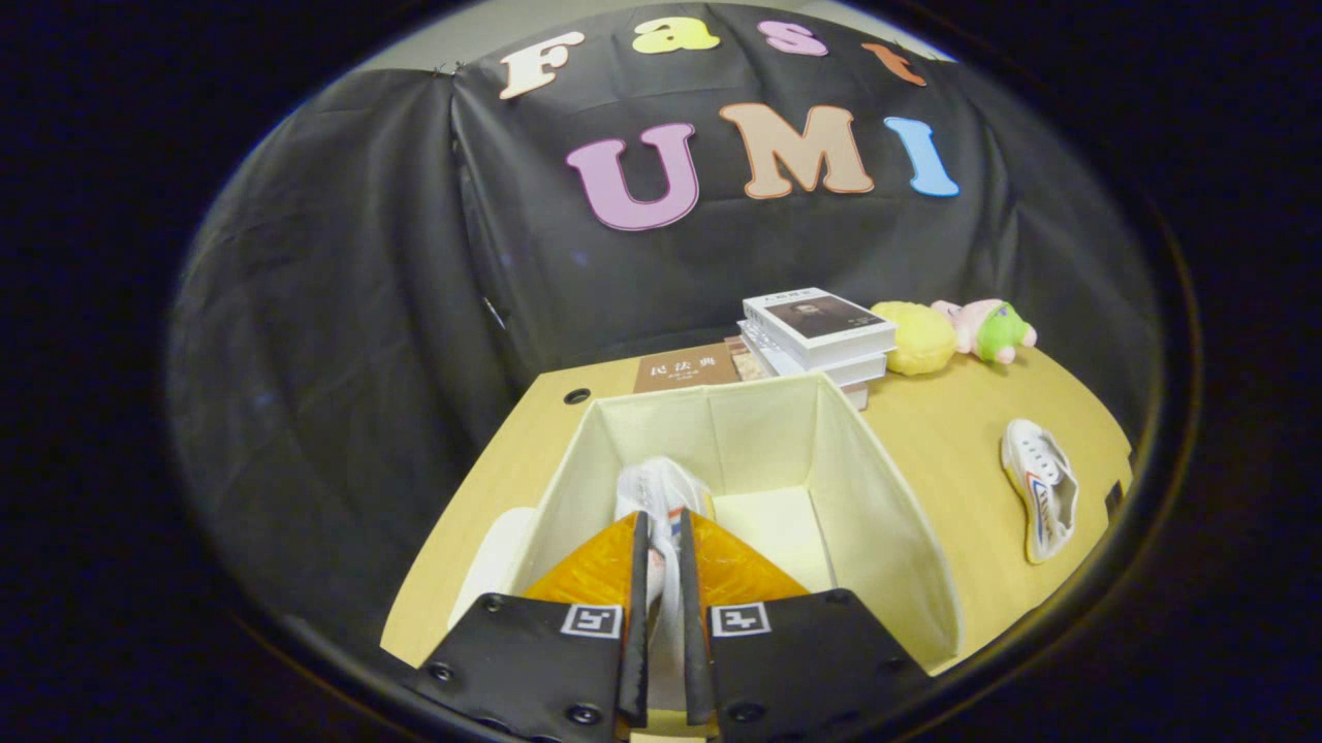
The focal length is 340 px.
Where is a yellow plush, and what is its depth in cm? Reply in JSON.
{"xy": [914, 338], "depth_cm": 45.3}
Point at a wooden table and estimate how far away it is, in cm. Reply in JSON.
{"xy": [950, 433], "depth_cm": 35.2}
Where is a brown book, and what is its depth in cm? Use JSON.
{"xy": [687, 368], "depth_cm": 58.9}
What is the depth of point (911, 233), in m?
0.698
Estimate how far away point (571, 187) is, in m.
0.724
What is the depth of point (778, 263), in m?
0.823
